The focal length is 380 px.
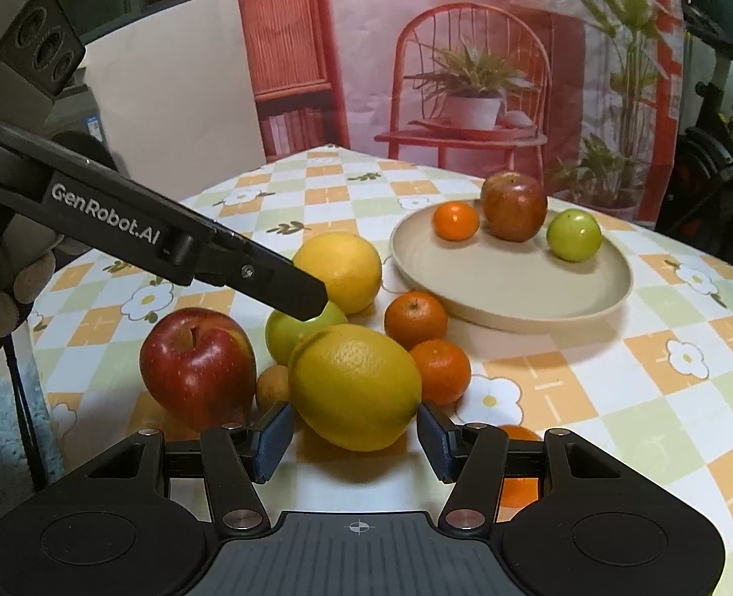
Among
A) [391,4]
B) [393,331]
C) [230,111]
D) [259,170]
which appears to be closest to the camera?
[393,331]

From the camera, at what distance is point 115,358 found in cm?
24.5

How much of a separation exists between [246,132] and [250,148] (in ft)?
0.197

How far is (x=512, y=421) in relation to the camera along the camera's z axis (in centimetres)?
18.4

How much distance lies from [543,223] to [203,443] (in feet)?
1.147

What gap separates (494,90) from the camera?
0.808 m

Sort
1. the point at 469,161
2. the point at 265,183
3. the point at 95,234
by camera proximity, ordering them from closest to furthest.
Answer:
the point at 95,234, the point at 265,183, the point at 469,161

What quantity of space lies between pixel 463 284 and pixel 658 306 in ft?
0.572

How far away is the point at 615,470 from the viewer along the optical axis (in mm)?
61

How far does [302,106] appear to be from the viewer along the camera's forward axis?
81.8 centimetres

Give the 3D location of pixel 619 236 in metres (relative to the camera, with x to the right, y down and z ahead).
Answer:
(0.281, -0.072, 0.349)

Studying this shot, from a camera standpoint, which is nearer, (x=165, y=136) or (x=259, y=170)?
(x=259, y=170)

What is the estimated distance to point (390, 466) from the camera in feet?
0.558

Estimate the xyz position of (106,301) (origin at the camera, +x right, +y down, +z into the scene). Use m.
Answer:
(-0.258, 0.000, 0.313)

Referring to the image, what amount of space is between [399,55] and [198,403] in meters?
0.874

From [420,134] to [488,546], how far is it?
955 mm

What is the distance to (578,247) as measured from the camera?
278 mm

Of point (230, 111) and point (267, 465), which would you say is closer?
point (267, 465)

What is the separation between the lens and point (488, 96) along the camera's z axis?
81.6 centimetres

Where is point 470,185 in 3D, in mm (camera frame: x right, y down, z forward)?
(137, -148, 470)

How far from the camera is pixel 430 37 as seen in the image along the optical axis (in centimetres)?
73.0

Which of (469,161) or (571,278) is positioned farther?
(469,161)

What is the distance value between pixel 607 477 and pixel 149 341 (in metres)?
0.195
